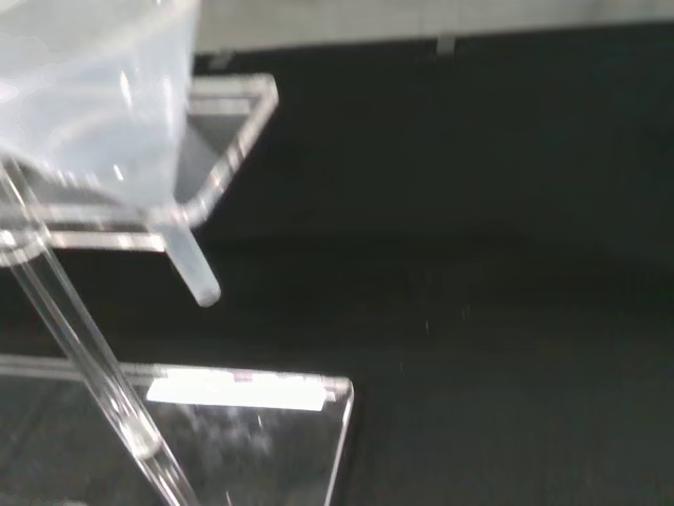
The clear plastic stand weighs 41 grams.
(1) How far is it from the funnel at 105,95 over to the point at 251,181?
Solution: 36.3 cm
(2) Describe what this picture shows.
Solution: A translucent funnel sits in a clear plastic stand with a clear rod and a flat clear base, against a black surface.
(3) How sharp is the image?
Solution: The image is somewhat blurry, especially around the upper left.
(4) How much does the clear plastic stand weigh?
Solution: 41 grams
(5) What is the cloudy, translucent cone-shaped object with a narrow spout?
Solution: A funnel
